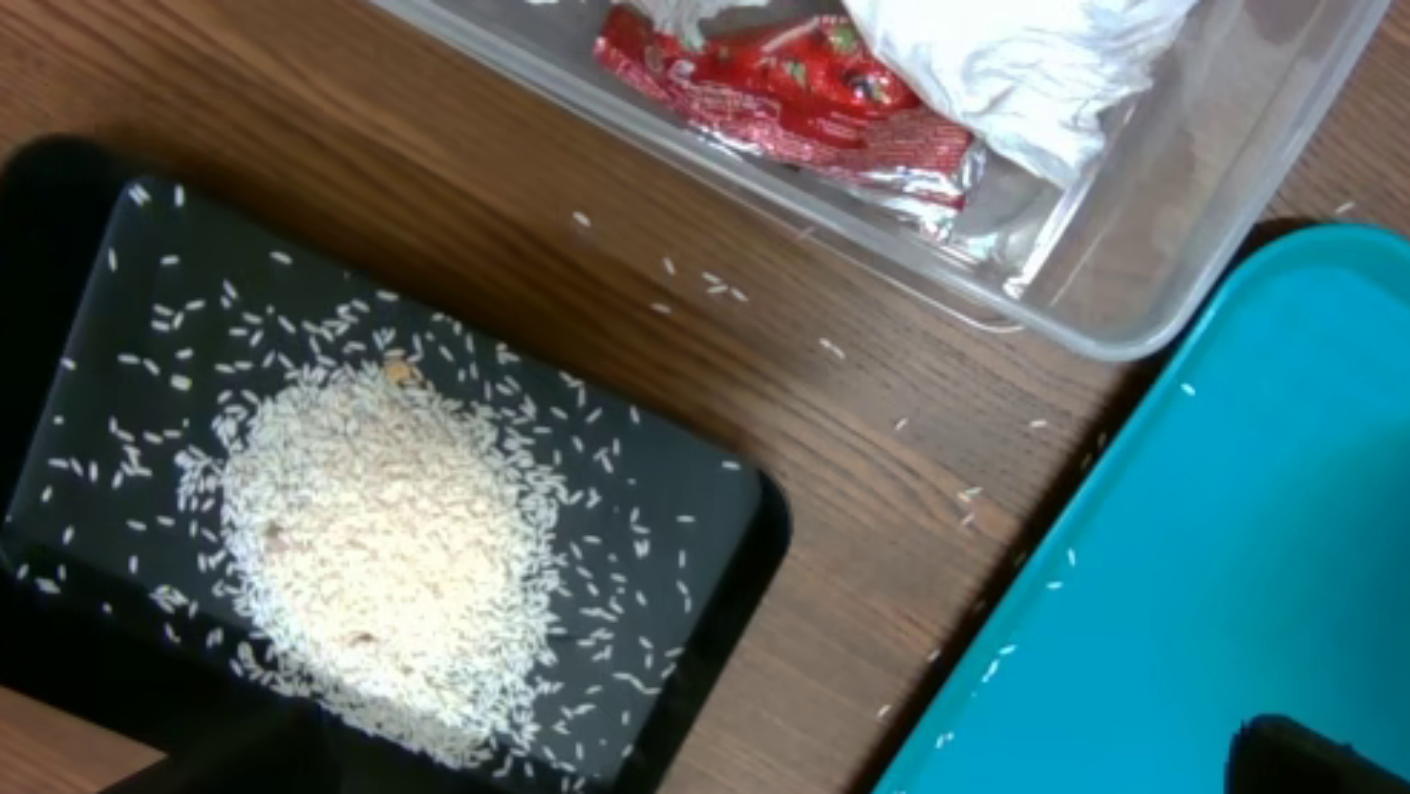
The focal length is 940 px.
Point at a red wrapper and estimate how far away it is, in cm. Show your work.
Position in the image: (792, 93)
Opposite edges: (613, 14), (976, 156)
Apparent size = √((976 - 613)² + (156 - 14)²) = 390 px
Real size ≈ 12.1 cm
Depth = focal length · real size / apparent size = 940 · 12.1 / 390 = 29.2 cm
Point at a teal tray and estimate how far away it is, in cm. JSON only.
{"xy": [1371, 548], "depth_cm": 35.6}
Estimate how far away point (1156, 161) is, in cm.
32.2
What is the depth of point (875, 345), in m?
0.34
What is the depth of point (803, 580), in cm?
35.7
